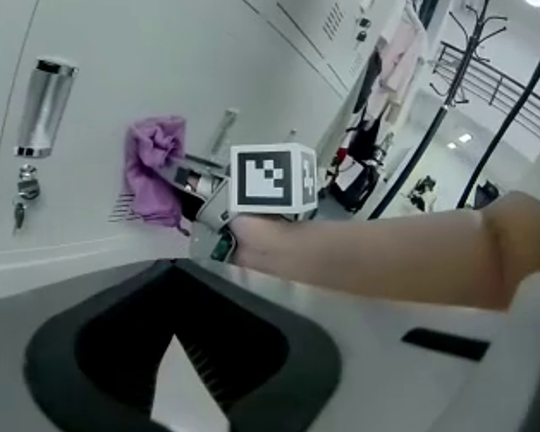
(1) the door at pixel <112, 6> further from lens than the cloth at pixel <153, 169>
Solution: no
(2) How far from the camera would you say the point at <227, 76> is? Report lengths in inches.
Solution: 13.1 in
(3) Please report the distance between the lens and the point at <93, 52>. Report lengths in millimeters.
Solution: 164 mm
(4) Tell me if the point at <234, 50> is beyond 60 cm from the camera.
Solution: no
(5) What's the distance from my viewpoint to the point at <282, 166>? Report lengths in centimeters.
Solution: 24.7 cm
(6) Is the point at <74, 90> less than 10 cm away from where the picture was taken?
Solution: no
